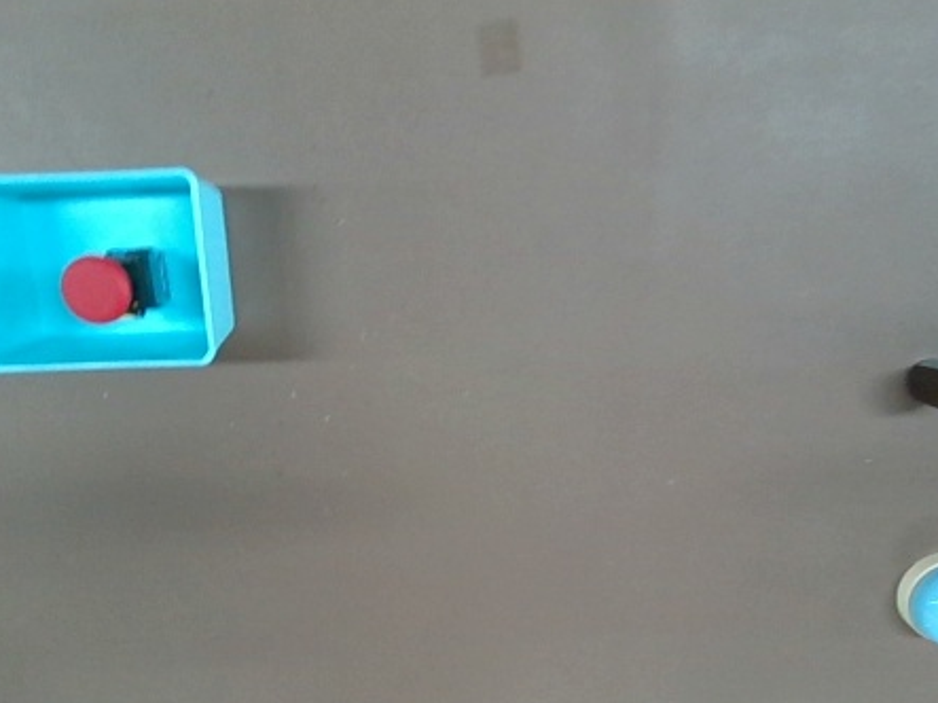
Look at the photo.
Is the width of the red button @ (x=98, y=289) shorter than 6 cm? Answer in JSON.
=> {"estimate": true}
How must the blue bin @ (x=17, y=227) translate in the camera frame (left/right, up/down, forward/back) to arrive where the red button @ (x=98, y=289) is? Give it in cm. Round it. Use signs: + is right and up and forward. Answer in JSON.
=> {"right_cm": 7, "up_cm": -5, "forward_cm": -5}
